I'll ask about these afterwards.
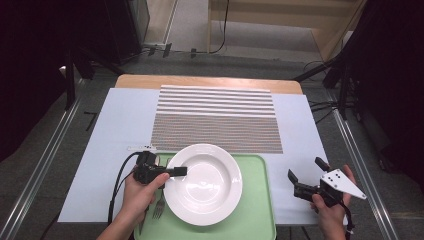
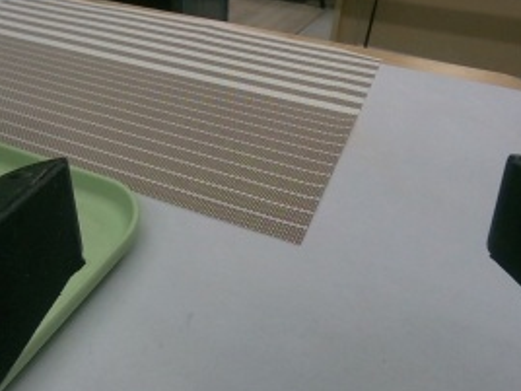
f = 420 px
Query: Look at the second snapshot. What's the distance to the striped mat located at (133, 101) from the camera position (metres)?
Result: Estimated at 0.320 metres.
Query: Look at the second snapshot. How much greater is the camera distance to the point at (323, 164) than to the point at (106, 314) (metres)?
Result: I'd say 0.095 metres.
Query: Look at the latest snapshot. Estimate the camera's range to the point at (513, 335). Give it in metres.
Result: 0.180 metres.
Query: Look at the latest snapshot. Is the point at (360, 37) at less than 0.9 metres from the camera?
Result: No
